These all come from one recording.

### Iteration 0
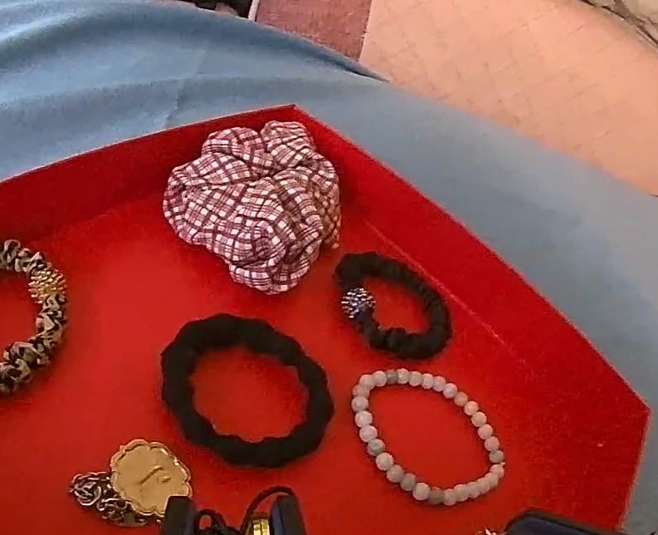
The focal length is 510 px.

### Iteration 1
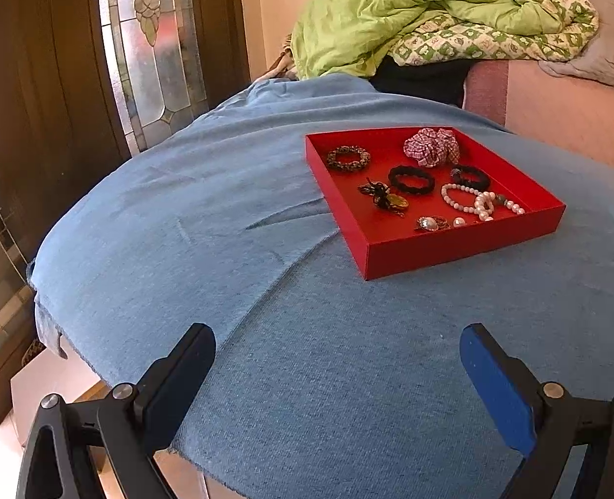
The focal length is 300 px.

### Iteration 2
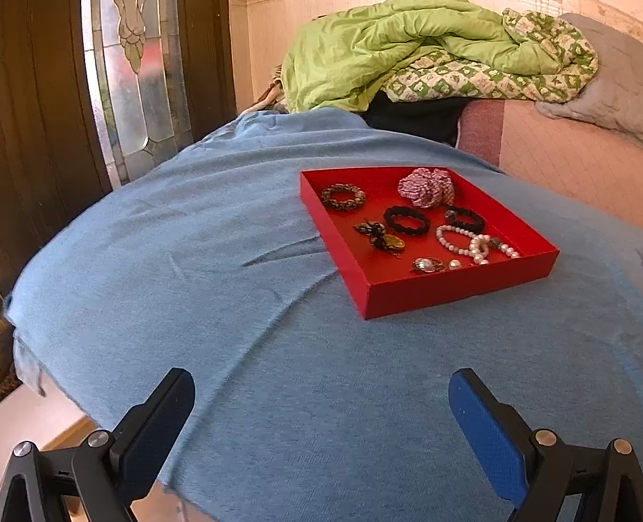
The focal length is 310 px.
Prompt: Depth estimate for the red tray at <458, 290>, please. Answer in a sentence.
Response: I'd estimate 25.0 cm.

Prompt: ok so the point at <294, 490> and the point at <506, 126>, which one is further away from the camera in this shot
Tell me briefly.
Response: The point at <506, 126>.

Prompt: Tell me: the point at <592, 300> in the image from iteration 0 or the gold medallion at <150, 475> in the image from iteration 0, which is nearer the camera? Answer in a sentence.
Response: That would be the gold medallion at <150, 475> in the image from iteration 0.

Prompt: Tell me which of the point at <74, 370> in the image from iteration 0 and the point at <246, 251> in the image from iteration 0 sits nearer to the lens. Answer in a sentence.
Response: It's the point at <74, 370> in the image from iteration 0.

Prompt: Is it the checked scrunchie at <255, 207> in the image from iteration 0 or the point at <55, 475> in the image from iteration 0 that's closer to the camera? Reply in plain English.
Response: The point at <55, 475> in the image from iteration 0, I think.

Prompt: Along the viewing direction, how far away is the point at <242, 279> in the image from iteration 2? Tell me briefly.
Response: About 27.4 cm from the camera.

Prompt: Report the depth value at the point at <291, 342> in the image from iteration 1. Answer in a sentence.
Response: I'd estimate 19.1 cm.

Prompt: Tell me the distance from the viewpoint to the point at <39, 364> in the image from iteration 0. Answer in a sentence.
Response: The depth is 13.9 cm.

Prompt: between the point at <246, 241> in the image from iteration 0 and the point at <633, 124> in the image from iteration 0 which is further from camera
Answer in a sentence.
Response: It's the point at <633, 124> in the image from iteration 0.

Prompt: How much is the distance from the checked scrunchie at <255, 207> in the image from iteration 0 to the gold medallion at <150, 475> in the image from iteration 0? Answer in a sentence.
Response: It comes to 10.3 cm.

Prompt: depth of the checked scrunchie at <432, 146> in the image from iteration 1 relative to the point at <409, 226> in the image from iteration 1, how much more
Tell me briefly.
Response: Roughly 7.5 cm.

